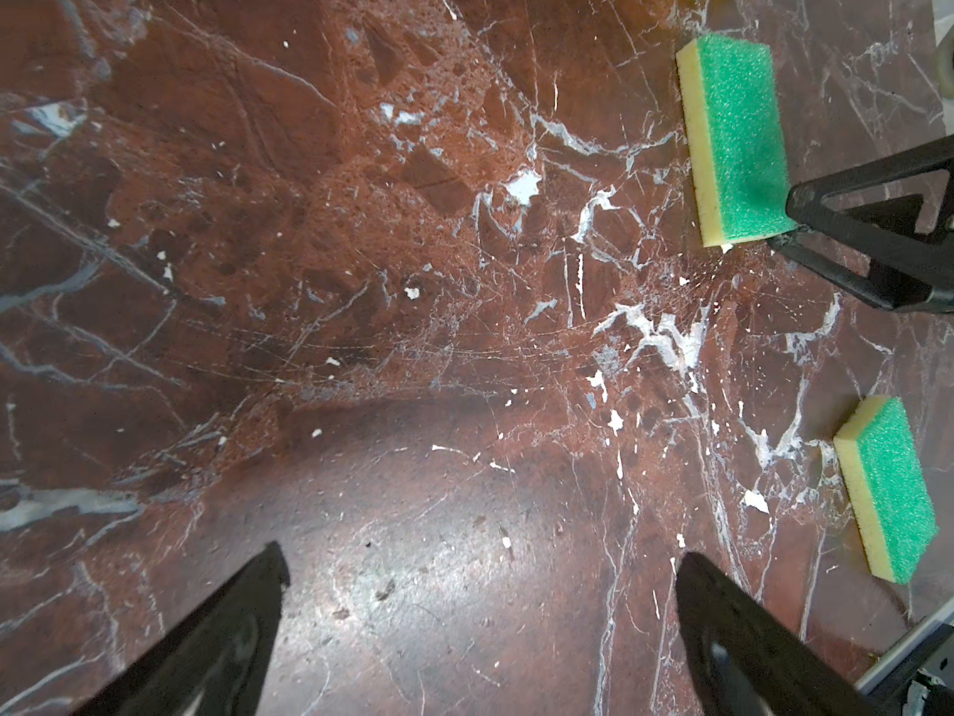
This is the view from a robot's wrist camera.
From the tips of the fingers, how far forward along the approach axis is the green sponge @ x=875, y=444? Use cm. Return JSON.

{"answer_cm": 18.3}

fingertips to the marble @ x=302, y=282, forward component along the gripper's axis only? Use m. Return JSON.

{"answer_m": 0.091}

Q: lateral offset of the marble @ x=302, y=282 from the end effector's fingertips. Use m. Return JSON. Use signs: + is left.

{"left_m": 0.067}

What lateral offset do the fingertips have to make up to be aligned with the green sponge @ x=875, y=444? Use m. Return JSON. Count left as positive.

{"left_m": -0.296}

